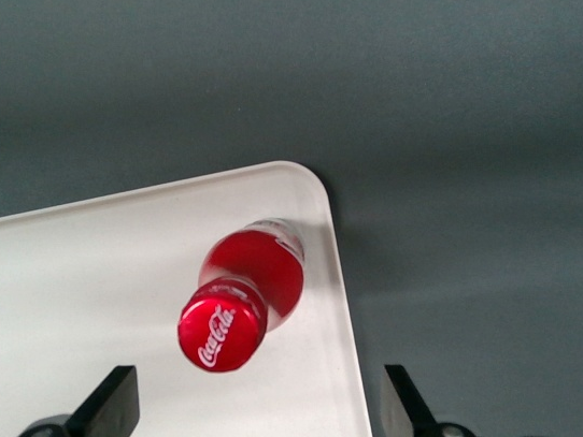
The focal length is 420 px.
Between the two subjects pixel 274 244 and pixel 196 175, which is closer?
pixel 274 244

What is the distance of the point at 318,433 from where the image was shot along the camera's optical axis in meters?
0.311

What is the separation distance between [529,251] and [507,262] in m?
0.018

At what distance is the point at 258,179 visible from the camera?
303 millimetres

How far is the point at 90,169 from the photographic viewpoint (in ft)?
1.008

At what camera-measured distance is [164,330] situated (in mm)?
311

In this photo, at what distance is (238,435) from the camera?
0.313 metres

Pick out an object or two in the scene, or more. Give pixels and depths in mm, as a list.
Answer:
- coke bottle [246,293]: 134 mm
- cream-white tray [51,306]: 312 mm

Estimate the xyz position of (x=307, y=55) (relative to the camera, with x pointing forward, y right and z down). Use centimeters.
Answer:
(30.1, 1.1, -11.7)

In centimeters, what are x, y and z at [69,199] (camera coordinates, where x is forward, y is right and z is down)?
(30.9, -16.8, -1.5)

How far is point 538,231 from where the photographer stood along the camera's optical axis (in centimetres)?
30.3

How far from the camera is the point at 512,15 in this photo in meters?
0.297

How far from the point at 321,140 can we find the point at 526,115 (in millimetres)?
147

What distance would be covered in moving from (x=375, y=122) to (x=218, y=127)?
0.114 meters

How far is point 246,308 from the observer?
0.130 metres

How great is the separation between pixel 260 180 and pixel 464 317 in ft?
0.594

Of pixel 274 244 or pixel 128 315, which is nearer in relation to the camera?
pixel 274 244

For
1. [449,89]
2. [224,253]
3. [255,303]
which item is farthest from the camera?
[449,89]
